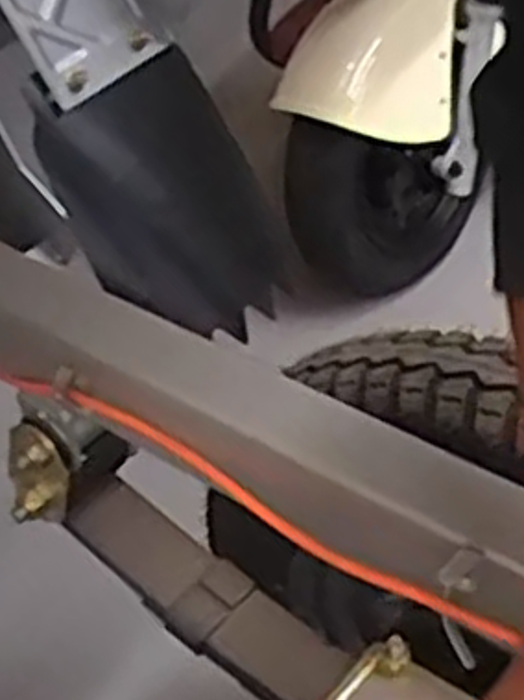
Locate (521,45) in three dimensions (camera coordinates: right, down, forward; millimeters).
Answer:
(79, -93, 369)

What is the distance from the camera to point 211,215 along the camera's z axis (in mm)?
833

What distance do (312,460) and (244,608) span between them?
8.87 inches

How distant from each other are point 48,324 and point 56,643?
0.600m

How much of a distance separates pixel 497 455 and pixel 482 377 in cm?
4.6

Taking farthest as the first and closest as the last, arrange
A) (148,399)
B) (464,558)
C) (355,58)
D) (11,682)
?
(355,58) > (11,682) > (148,399) > (464,558)

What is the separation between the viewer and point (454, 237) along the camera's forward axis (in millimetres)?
1535

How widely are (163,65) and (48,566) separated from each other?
0.634 m

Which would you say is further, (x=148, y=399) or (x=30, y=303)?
(x=30, y=303)

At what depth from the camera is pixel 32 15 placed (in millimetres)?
736

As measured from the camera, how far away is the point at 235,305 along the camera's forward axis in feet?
2.777

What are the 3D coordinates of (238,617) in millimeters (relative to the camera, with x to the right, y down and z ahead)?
(-14, 159, 730)

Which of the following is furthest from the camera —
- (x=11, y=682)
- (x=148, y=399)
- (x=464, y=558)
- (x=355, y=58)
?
(x=355, y=58)

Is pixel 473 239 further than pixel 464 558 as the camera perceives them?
Yes

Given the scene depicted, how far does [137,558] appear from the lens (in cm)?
74.4

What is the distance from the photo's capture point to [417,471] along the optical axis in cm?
53.2

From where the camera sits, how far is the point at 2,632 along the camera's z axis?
1258mm

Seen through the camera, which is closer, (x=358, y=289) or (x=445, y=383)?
(x=445, y=383)

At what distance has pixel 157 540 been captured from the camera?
0.762 m

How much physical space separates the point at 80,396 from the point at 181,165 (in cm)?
22.9

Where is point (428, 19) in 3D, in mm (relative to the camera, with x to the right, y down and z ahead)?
(190, -375, 1376)

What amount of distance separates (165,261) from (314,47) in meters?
0.645

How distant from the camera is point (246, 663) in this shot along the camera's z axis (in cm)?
72.1
